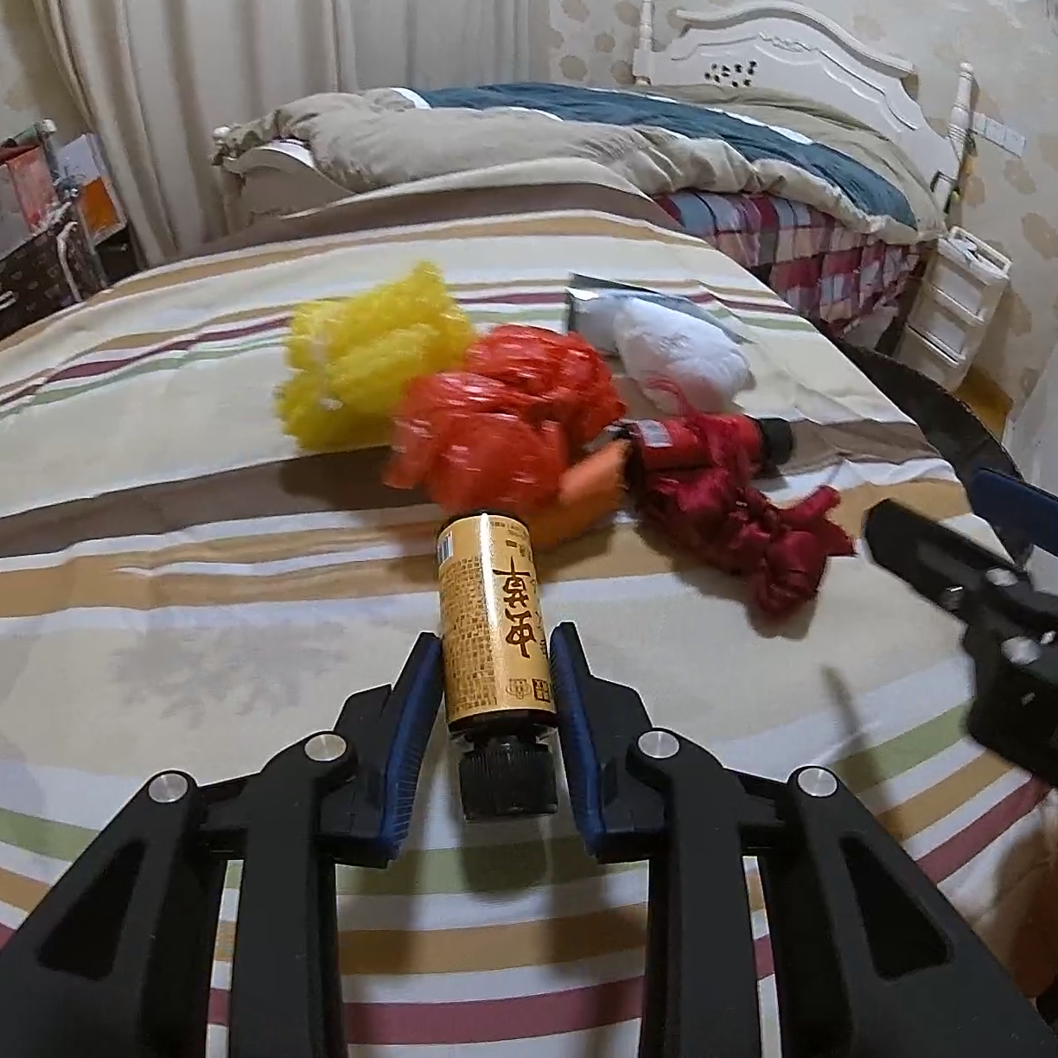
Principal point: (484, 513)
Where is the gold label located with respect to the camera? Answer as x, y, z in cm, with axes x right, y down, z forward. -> (0.0, 1.7, 11.1)
